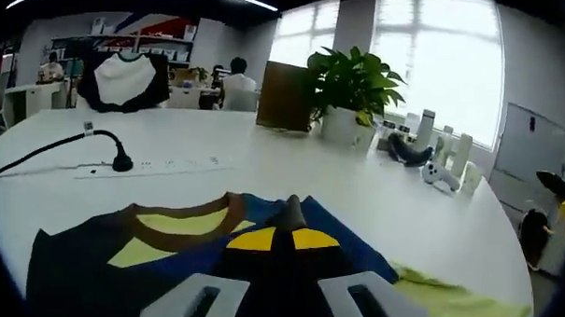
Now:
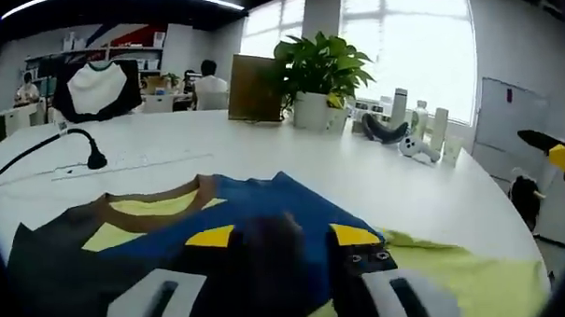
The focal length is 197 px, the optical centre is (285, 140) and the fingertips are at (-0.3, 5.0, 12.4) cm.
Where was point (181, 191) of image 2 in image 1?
[210, 209]
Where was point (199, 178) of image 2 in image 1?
[228, 196]
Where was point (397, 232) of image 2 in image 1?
[410, 269]
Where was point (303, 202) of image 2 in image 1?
[328, 231]
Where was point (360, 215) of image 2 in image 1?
[378, 248]
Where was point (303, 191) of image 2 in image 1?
[329, 219]
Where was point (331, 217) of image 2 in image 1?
[352, 249]
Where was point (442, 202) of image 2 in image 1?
[455, 236]
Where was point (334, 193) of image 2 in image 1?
[357, 221]
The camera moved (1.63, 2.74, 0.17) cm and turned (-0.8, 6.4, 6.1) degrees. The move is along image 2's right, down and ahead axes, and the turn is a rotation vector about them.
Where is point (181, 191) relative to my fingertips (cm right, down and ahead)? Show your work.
Same point in image 1: (210, 209)
Lens distortion: significant, but it mostly cancels in the depth
Corrected for the turn = (210, 209) rotated by (0.8, -6.4, -6.1) degrees = (192, 218)
Disparity in y = 218 - 191 = 27 px
Pixels from centre = 218 - 140 = 78 px
Depth = (focal length × move down - pixels from centre × move ahead) / disparity = (197 × 2.74 - 78 × 0.17) / 27 = (539.78 - 13.26) / 27 = 526.52 / 27 = 19.5 cm
Right of the camera ≈ -11.7 cm
Down from the camera ≈ 5.8 cm
From the fingertips = (right, down, depth) - fingertips = (-11.7, 5.8, 19.5) - (-0.3, 5.0, 12.4) = (-11.4, 0.8, 7.1) cm
Between the fingers? no
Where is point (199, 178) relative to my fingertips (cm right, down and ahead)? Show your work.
Same point in image 1: (228, 196)
Lens distortion: small
Corrected for the turn = (228, 196) rotated by (0.8, -6.4, -6.1) degrees = (210, 202)
Disparity in y = 202 - 178 = 24 px
Pixels from centre = 202 - 140 = 62 px
Depth = (focal length × move down - pixels from centre × move ahead) / disparity = (197 × 2.74 - 62 × 0.17) / 24 = (539.78 - 10.54) / 24 = 529.24 / 24 = 22.1 cm
Right of the camera ≈ -10.5 cm
Down from the camera ≈ 4.7 cm
From the fingertips = (right, down, depth) - fingertips = (-10.5, 4.7, 22.1) - (-0.3, 5.0, 12.4) = (-10.2, -0.3, 9.7) cm
Between the fingers? no
